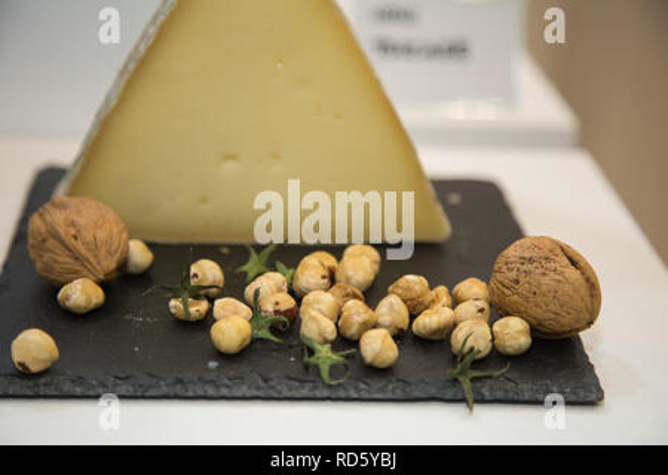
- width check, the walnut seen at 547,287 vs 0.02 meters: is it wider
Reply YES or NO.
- YES
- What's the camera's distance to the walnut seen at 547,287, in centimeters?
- The depth is 48.9 centimeters.
